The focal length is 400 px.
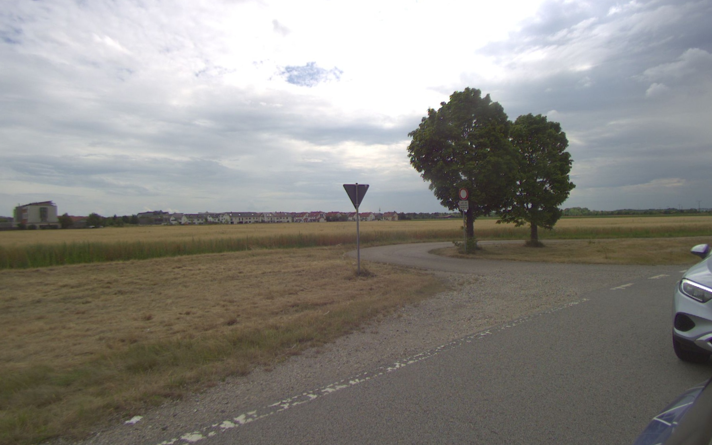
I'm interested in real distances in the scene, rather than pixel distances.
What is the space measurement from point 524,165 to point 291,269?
17.8 m

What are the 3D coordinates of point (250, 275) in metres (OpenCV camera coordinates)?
(-3.27, 1.57, 12.28)

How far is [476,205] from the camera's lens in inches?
849

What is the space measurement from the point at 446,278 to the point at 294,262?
6636mm

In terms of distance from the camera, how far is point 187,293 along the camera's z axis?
904 cm

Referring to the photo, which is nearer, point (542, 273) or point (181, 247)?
point (542, 273)

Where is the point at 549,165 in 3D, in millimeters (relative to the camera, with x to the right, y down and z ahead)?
(11278, -3232, 23575)

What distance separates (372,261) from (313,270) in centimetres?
337

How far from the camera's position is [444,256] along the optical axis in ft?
61.9

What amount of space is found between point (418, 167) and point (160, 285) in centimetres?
1587

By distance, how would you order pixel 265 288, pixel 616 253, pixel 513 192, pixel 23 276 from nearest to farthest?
pixel 265 288, pixel 23 276, pixel 616 253, pixel 513 192

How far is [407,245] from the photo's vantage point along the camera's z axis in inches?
1100

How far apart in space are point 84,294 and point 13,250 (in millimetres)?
9909

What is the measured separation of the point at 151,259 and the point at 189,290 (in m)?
9.02

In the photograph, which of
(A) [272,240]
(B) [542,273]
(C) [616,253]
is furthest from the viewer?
(A) [272,240]

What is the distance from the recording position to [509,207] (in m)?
26.0

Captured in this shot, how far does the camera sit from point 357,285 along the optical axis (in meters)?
9.97

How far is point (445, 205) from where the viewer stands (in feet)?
74.4

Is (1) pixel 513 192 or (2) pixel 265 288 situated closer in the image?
(2) pixel 265 288

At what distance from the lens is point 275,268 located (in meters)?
14.0

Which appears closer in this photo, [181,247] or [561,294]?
[561,294]

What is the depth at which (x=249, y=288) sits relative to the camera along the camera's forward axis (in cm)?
941

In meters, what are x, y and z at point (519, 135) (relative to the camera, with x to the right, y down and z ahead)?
(9.88, -5.07, 24.37)
